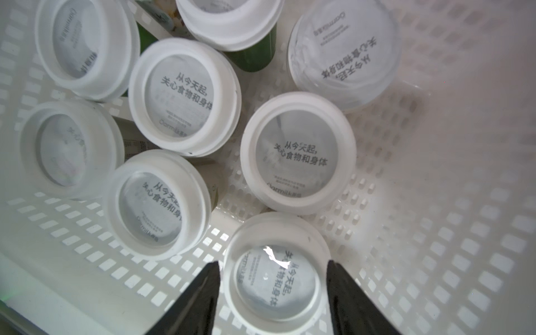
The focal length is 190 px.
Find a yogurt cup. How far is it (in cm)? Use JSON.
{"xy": [298, 151], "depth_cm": 11.9}
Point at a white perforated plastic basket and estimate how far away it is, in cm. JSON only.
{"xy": [427, 228], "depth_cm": 13.2}
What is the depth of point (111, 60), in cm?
12.5
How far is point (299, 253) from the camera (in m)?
0.102
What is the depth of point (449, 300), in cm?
10.5
